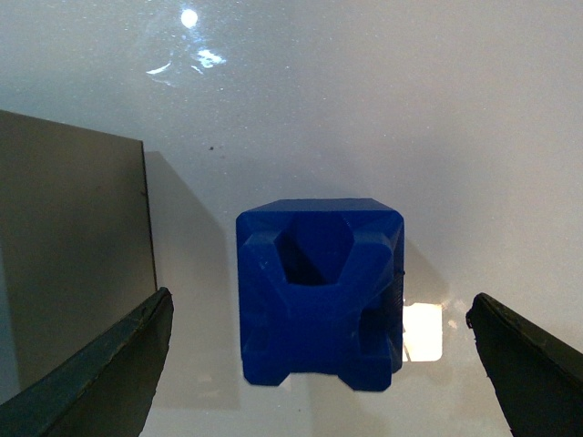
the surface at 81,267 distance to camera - 12.4 centimeters
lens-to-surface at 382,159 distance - 16.0 centimeters
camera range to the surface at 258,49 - 16.3 centimeters
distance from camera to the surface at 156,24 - 16.7 centimeters
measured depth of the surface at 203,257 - 17.3 centimeters
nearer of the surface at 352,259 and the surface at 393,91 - The surface at 352,259
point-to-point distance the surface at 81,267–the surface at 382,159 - 12.6 centimeters
